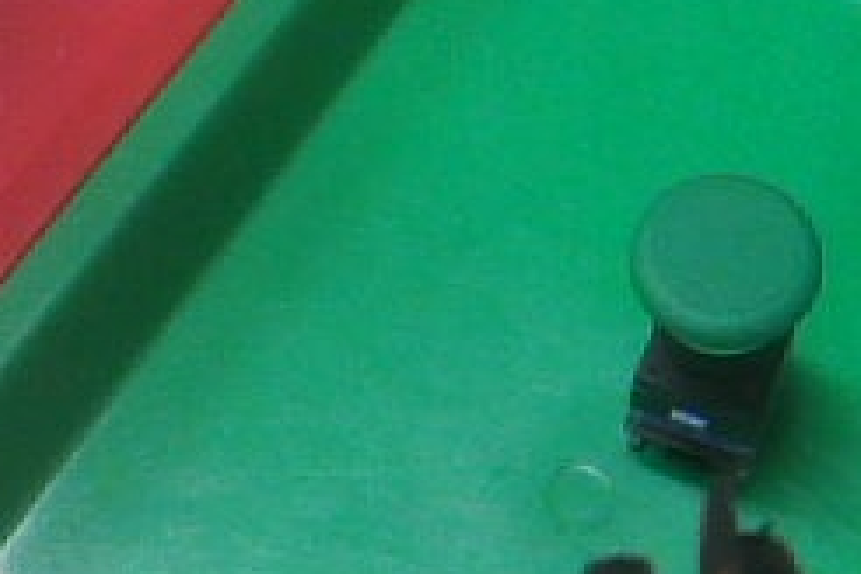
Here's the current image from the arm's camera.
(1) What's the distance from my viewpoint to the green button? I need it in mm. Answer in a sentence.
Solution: The picture puts the green button at a depth of 334 mm.
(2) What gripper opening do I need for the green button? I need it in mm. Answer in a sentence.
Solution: A grasp on the green button requires a jaw opening of about 37 mm.
